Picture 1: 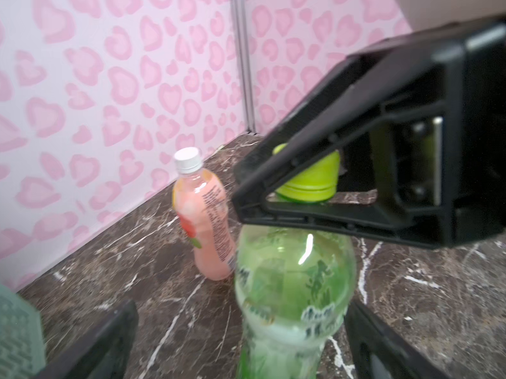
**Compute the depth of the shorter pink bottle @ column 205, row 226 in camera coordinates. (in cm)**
27.2

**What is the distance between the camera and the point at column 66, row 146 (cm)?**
40.5

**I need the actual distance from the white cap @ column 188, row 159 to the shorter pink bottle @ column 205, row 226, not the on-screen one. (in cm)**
8.4

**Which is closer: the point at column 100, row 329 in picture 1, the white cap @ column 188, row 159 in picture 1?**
point at column 100, row 329 in picture 1

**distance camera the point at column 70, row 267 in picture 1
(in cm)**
39.8

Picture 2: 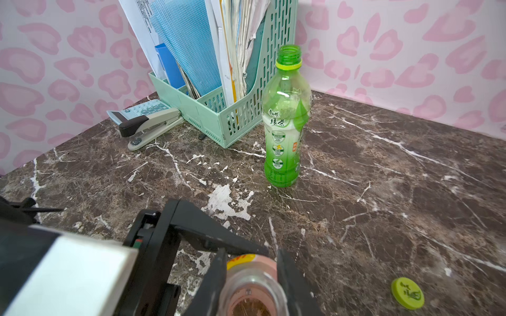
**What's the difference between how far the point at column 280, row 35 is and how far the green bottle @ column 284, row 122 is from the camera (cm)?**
15.1

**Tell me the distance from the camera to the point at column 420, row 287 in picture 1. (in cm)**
32.2

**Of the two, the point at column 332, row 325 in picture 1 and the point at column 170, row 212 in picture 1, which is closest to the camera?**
point at column 332, row 325 in picture 1

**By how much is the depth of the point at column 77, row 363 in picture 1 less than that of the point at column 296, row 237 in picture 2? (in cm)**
22.4

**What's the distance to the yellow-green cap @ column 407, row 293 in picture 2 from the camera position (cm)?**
21.9

